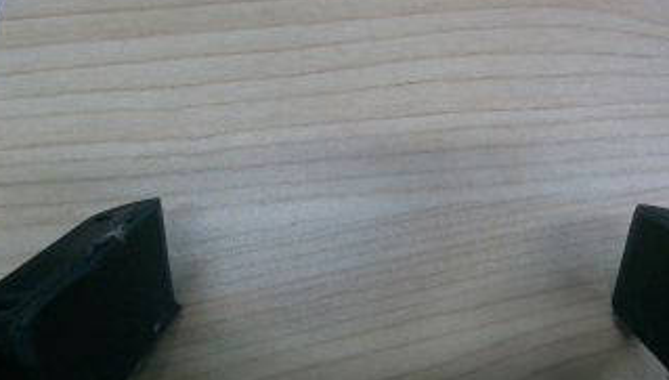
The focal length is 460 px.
Of the surface at (246, 28) and the surface at (122, 200), is the latter farther from the camera?
no

Camera-to-surface at (202, 15) range, in metres? Roughly is fine. Just the number.
0.14

Let me know the depth of the surface at (416, 259). Report lengths in metres. Roughly is fine. Just the number.
0.10

Report the point-to-point distance between the surface at (202, 15) and the surface at (416, 259). Report lengths in metres. Roughly is fine. Just the number.
0.09

between the surface at (506, 74) and the surface at (158, 267) which is further from camera
surface at (506, 74)

Say whether the surface at (110, 99) is located less than 0.2 metres from the camera that shot this.
yes

Find the distance between the surface at (110, 99) and the surface at (122, 200). Report lengths in metres. Roughly is fine. Just the number.
0.03

Give the 3D distance separating the surface at (246, 28) and the surface at (158, 267). Report lengths in metres. Roughly is fine. Just the number.
0.08

